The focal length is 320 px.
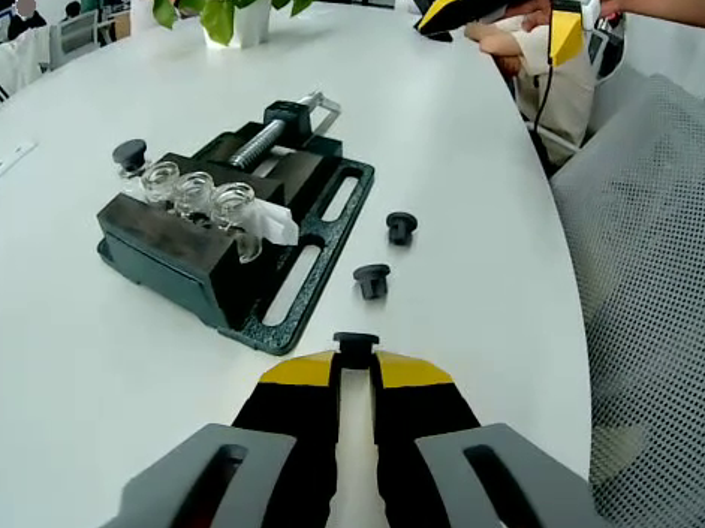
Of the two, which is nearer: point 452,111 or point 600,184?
point 600,184

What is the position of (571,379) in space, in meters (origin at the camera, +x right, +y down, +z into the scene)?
(0.118, 0.068, 0.136)

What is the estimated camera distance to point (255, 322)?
139 millimetres

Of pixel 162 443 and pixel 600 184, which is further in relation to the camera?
pixel 600 184

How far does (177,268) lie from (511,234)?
20.6 cm

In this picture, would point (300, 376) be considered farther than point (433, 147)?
No

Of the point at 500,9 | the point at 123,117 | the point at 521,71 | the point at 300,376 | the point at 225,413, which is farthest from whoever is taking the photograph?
the point at 521,71

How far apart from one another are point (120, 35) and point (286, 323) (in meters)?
4.705

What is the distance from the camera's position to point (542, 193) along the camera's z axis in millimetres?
245

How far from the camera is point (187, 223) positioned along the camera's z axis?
0.121 m

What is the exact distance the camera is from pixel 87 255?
6.00 inches

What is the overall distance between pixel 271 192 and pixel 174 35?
899 millimetres

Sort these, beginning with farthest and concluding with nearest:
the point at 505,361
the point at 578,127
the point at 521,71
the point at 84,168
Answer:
the point at 578,127
the point at 521,71
the point at 84,168
the point at 505,361

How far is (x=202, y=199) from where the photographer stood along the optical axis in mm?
122

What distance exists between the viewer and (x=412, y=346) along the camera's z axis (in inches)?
5.79

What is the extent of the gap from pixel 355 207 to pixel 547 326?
13.9 centimetres

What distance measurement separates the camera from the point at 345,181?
221 millimetres

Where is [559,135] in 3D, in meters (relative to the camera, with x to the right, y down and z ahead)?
(0.687, -0.397, 0.821)

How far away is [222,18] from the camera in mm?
388

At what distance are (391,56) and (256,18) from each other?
0.272 metres

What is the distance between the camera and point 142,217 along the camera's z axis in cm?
12.0

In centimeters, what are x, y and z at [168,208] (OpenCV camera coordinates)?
(-8.4, -2.3, 12.7)

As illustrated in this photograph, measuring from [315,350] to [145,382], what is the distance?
0.270 ft
